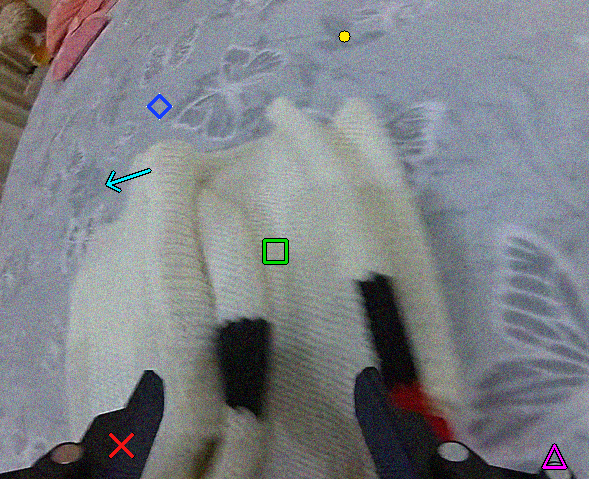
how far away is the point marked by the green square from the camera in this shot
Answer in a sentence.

The camera is separated from the point marked by the green square by 18.4 centimeters.

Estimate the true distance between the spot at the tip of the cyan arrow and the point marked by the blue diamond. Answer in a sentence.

The real-world distance between the spot at the tip of the cyan arrow and the point marked by the blue diamond is approximately 11.9 centimeters.

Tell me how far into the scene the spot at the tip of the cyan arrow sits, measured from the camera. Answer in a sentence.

The distance between the lens and the spot at the tip of the cyan arrow is 44.4 centimeters.

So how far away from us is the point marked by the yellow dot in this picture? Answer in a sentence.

In this image, the depth of the point marked by the yellow dot is roughly 28.9 centimeters.

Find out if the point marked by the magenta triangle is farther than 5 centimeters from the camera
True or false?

True

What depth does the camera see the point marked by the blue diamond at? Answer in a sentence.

The point marked by the blue diamond appears at a camera distance of 43.1 centimeters.

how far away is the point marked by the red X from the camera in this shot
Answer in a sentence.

The distance from the camera to the point marked by the red X is 7.2 centimeters.

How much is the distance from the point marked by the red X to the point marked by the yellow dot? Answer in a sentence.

The straight-line distance between the point marked by the red X and the point marked by the yellow dot is 31.9 centimeters.

